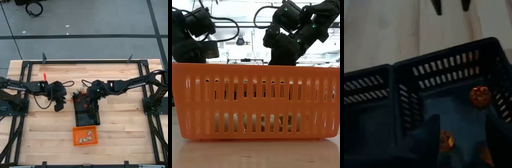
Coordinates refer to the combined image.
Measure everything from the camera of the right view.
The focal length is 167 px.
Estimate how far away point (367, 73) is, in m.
0.17
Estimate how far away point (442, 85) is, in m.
0.21
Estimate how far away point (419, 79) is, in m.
0.19
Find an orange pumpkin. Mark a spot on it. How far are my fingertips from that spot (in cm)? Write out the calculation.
Where the fingertips would meet: pixel (462, 121), depth ≈ 10.9 cm
Orange pumpkin: pixel (444, 140), depth ≈ 17.8 cm
Ahead = object depth - fingertip depth = 17.8 - 10.9 = 6.9 cm
Right of the fingertips ≈ -1.2 cm
Down from the fingertips ≈ 3.2 cm
Distance = sqrt(ahead^2 + right^2 + down^2) = sqrt(6.9^2 + (-1.2)^2 + 3.2^2) = 7.7 cm
